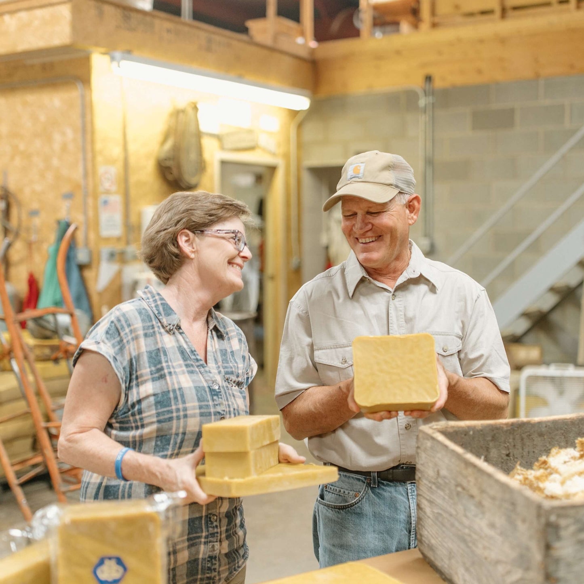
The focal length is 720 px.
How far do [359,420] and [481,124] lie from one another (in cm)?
500

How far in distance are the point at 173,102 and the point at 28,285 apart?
6.03 ft

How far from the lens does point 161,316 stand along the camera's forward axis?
1.60 metres

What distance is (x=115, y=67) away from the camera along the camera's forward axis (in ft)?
16.5

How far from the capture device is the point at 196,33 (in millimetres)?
5707

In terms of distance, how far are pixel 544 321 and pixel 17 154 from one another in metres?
4.52

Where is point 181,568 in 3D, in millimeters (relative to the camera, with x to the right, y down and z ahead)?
(-236, 592, 1536)

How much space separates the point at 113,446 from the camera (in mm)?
1440

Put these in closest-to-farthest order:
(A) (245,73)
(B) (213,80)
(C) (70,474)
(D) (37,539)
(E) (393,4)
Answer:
(D) (37,539) → (C) (70,474) → (B) (213,80) → (A) (245,73) → (E) (393,4)

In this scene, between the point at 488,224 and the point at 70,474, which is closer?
the point at 70,474

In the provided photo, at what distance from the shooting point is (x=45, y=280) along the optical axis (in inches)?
202

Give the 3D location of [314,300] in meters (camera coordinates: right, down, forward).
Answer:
(0.06, 0.02, 1.83)

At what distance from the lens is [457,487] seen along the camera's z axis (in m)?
1.19

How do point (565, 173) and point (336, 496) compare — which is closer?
point (336, 496)

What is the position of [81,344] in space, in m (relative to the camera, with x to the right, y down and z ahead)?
(-0.44, 0.11, 1.51)

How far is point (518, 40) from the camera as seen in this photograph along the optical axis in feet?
19.7

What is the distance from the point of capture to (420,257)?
1.85 m

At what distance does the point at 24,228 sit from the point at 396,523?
14.9 feet

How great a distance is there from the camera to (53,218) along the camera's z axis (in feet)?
17.5

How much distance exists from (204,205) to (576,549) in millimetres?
1066

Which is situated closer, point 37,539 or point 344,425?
point 37,539

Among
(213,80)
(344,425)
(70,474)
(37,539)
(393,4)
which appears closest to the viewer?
(37,539)

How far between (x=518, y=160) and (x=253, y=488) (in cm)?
539
